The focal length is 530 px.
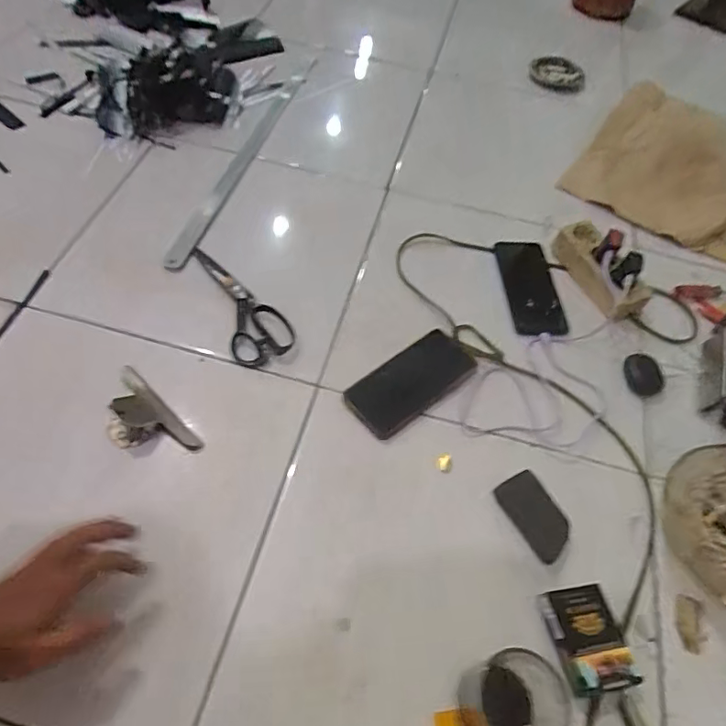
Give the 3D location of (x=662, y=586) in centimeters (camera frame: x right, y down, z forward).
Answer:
(30.8, 23.1, 54.8)

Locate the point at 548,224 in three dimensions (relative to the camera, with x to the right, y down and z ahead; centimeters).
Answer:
(30.2, -22.5, 88.2)

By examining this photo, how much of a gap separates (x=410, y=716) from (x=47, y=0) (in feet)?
4.329

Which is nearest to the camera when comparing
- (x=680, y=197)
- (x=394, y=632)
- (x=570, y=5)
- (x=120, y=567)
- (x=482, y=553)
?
(x=120, y=567)

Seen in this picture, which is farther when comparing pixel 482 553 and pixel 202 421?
pixel 202 421

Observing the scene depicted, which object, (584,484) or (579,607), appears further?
(584,484)

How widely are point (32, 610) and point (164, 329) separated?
35.1 cm

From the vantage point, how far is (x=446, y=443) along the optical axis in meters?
0.614

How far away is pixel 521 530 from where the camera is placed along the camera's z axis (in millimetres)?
561

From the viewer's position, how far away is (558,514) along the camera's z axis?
553 mm

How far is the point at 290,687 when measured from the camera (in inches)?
17.94

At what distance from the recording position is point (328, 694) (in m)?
0.455

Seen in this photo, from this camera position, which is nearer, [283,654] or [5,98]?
[283,654]

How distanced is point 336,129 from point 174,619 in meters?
1.645

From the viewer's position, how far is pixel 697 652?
0.515m

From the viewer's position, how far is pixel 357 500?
1.877ft

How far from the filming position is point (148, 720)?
0.429m

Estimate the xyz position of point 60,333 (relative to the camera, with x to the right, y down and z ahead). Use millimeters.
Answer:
(-374, -36, 639)

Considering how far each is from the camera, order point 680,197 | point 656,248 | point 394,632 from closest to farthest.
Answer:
point 394,632, point 656,248, point 680,197

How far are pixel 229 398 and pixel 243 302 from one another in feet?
0.433

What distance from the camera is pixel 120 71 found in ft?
2.860

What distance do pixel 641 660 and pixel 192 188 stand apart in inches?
34.44

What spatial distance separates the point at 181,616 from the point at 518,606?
12.58 inches
